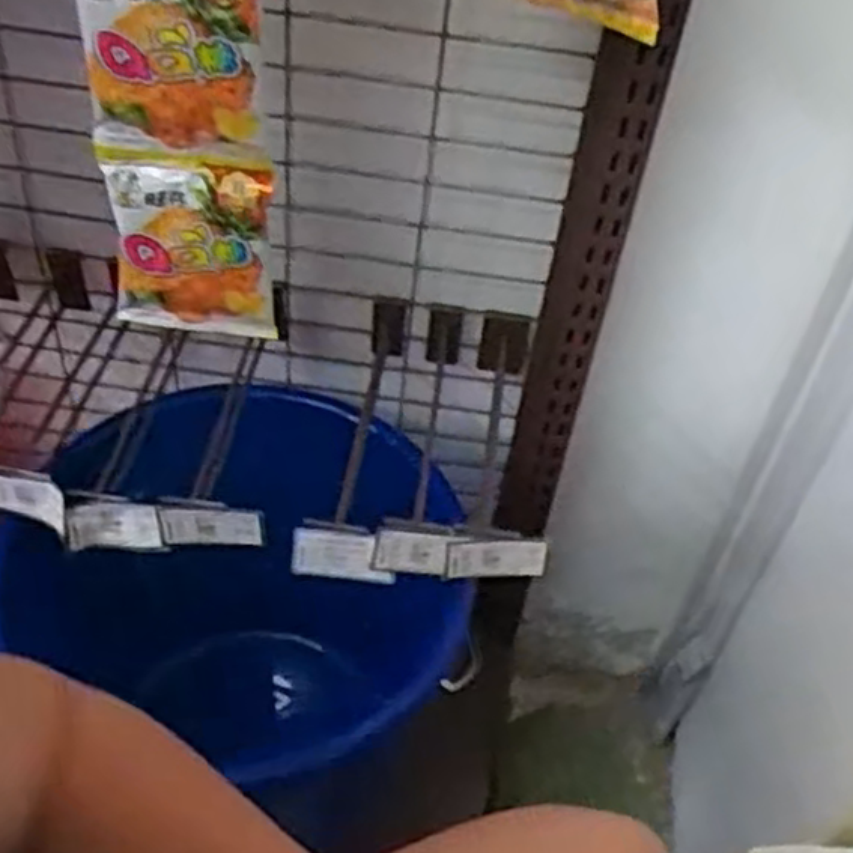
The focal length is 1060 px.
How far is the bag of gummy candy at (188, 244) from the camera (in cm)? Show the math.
Endpoints: (190, 156), (190, 331)
Real size ≈ 9.5 cm
Size in the image = 331 − 156 = 175 px
Depth = focal length × real size ÷ size in the image = 1060 × 9.5 ÷ 175 = 57.5 cm
